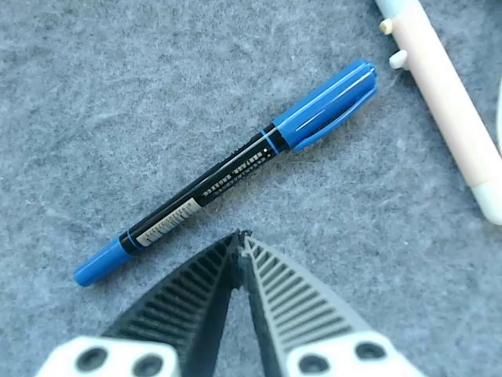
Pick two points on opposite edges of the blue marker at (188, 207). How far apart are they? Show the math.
Physical span ≈ 13.7 cm
Edges: (82, 285), (375, 72)
Span in the image = √((375 - 82)² + (285 - 72)²) = 362 px
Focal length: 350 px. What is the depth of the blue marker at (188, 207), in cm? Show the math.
Distance = focal length × physical span / span in the image = 350 × 13.7 / 362 = 13.2 cm
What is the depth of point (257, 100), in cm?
14.3
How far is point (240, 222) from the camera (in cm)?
14.0
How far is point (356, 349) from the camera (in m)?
0.075
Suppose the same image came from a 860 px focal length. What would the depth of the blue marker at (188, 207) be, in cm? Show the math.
Distance = focal length × physical span / span in the image = 860 × 13.7 / 362 = 32.5 cm
